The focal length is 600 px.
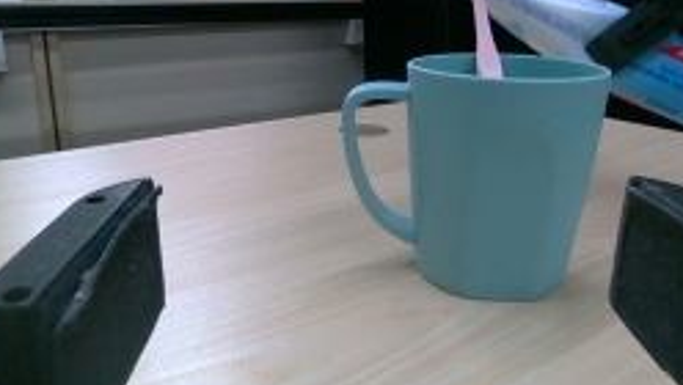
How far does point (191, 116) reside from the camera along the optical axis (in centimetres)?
160.4

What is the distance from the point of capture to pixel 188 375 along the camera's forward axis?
21.6cm

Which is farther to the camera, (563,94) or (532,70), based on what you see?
(532,70)

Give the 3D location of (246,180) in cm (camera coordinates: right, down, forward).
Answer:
(-6.8, -0.9, 42.7)

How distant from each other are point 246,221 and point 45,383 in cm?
29.0

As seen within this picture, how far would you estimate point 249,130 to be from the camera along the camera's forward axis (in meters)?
0.560

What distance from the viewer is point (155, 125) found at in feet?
5.077

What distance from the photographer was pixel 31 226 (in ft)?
1.109

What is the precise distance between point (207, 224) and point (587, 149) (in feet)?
0.686

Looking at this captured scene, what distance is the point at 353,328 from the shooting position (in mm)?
248

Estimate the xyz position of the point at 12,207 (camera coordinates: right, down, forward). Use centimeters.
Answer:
(-20.4, 0.9, 36.5)

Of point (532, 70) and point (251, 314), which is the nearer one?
point (251, 314)

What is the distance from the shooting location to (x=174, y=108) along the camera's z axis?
1.566 m

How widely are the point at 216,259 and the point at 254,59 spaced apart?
56.70 inches

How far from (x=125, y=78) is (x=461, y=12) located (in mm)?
847

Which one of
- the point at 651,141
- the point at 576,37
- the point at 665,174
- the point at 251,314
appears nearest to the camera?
the point at 251,314

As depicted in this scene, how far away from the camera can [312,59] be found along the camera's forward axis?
180.0 centimetres

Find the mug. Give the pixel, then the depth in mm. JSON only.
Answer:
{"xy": [494, 180], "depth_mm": 245}
